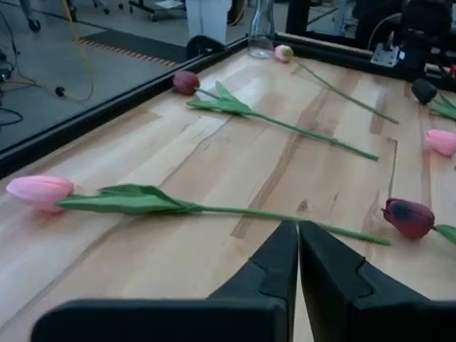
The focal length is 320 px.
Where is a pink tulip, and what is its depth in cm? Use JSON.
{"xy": [38, 190], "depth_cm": 25.9}
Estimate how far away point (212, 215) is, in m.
0.293
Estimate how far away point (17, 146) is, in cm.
32.0
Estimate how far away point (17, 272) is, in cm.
22.8
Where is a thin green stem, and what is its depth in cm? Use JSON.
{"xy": [222, 209], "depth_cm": 29.7}
